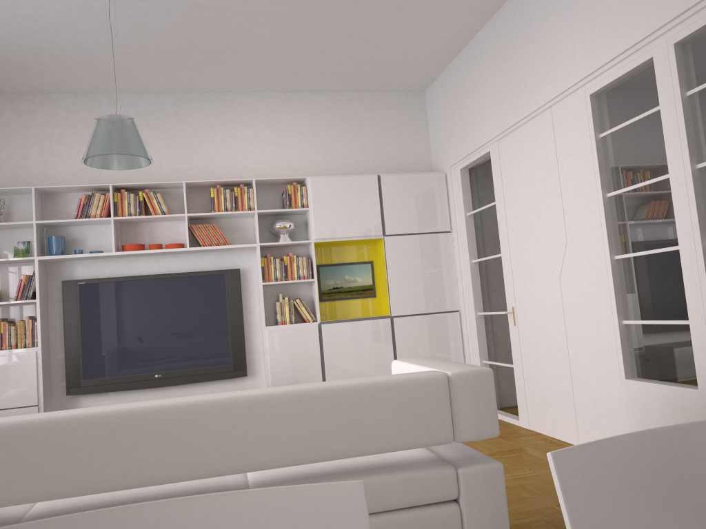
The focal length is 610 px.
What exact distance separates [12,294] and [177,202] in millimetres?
1737

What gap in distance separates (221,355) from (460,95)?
11.4 feet

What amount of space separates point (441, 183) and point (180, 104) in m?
2.84

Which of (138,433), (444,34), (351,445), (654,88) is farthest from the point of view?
(444,34)

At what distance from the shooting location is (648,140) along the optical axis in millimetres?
3554

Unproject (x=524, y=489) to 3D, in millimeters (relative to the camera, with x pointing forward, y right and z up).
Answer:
(3520, 987, -1370)

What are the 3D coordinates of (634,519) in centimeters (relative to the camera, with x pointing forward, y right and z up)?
(73, 34, -32)

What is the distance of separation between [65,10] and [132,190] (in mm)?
1925

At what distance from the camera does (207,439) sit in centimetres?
206

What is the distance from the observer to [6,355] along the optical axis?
5397 mm

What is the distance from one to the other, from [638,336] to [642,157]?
1.09 metres

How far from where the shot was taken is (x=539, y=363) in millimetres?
4840

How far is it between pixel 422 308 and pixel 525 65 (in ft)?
8.52

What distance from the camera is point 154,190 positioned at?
6111 millimetres

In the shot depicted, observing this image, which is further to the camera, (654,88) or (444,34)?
(444,34)

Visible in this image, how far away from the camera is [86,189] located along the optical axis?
5836 millimetres

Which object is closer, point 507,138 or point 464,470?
point 464,470

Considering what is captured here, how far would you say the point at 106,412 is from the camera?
2.01m

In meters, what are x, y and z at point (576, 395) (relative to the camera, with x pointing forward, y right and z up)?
(4.37, 1.59, -1.03)

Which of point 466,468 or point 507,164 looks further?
point 507,164

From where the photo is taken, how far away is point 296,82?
20.8 ft

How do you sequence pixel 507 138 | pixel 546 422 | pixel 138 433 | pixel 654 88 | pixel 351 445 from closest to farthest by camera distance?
1. pixel 138 433
2. pixel 351 445
3. pixel 654 88
4. pixel 546 422
5. pixel 507 138

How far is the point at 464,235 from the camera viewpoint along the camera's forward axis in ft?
20.0
